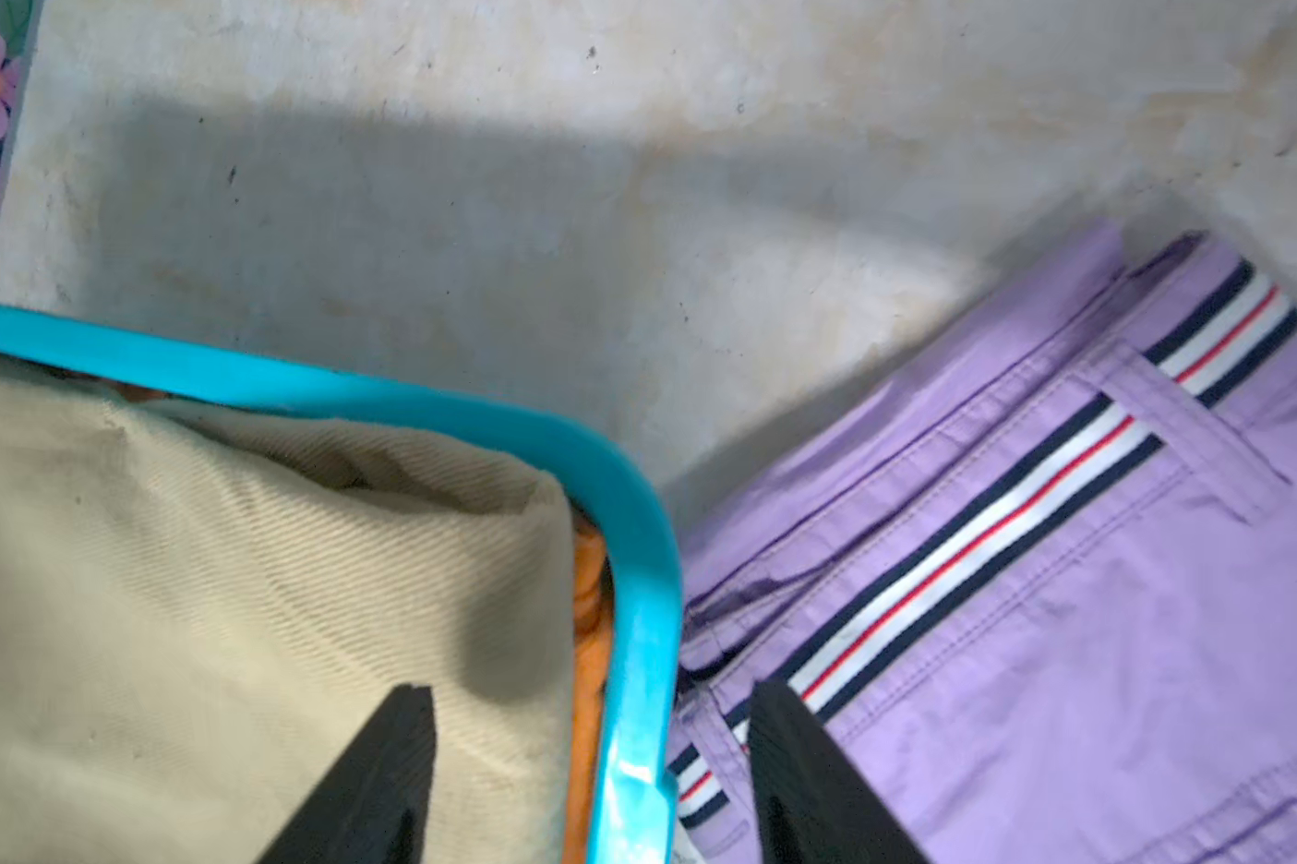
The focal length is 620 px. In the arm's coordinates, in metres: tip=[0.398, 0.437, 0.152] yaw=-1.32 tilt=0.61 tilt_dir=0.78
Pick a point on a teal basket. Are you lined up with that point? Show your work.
Teal basket: pixel (204, 373)
Going straight down, the gripper lands at: (625, 634)
Error right in the picture ≈ -0.107 m
Error up in the picture ≈ 0.051 m
Picture right, in the arm's axes = (cos(yaw), sin(yaw)) = (cos(-1.32), sin(-1.32)) = (0.248, -0.969)
Picture up, in the arm's axes = (-sin(yaw), cos(yaw)) = (0.969, 0.248)
Move = error right · picture right + error up · picture up = -0.107 · (0.248, -0.969) + 0.051 · (0.969, 0.248) = (0.023, 0.116) m
Target = tip + move = (0.398, 0.437) + (0.023, 0.116) = (0.421, 0.553) m
Length of the move = √(0.023² + 0.116²) = 0.118 m
Lined up (within 0.02 m)? 0.118 ≥ 0.02, so no
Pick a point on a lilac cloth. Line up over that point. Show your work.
Lilac cloth: pixel (1077, 581)
Going straight down, the gripper lands at: (625, 634)
Error right in the picture ≈ 0.105 m
Error up in the picture ≈ 0.003 m
Picture right, in the arm's axes = (cos(yaw), sin(yaw)) = (cos(-1.32), sin(-1.32)) = (0.248, -0.969)
Picture up, in the arm's axes = (-sin(yaw), cos(yaw)) = (0.969, 0.248)
Move = error right · picture right + error up · picture up = 0.105 · (0.248, -0.969) + 0.003 · (0.969, 0.248) = (0.029, -0.101) m
Target = tip + move = (0.398, 0.437) + (0.029, -0.101) = (0.427, 0.336) m
Length of the move = √(0.029² + (-0.101)²) = 0.105 m
Lined up to begin with (within 0.02 m)? 0.105 ≥ 0.02, so no
